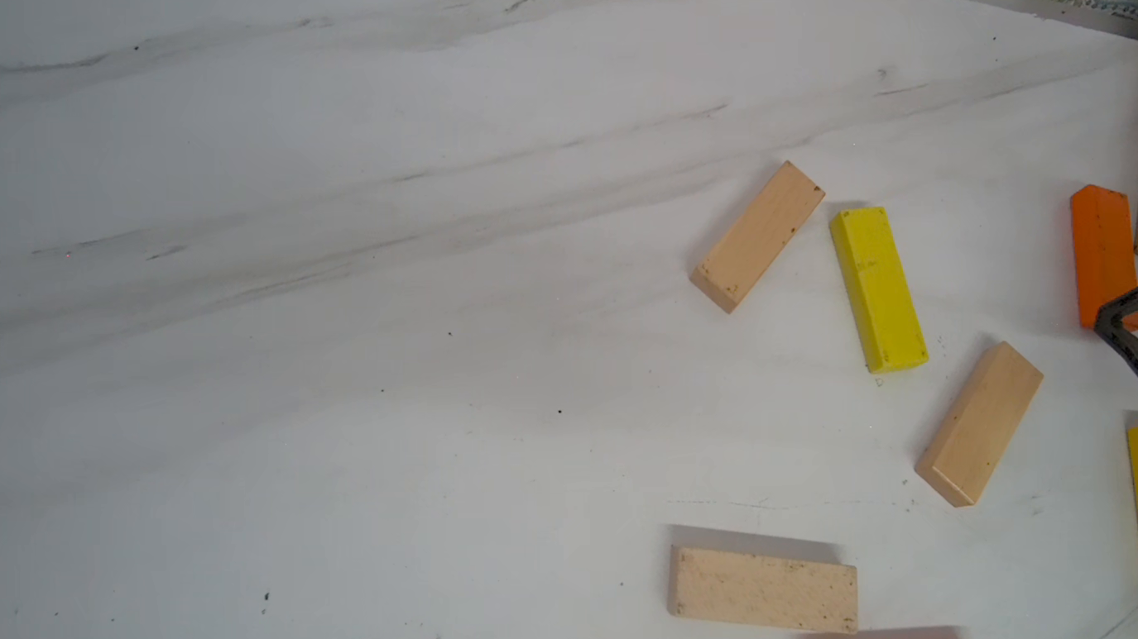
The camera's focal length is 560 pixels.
* **the yellow block at x=861, y=231 depth (millimeters):** 314
* **the broad beige block at x=728, y=586 max extent (millimeters):** 89
* **the broad beige block at x=728, y=586 z-depth (millimeters):** 253
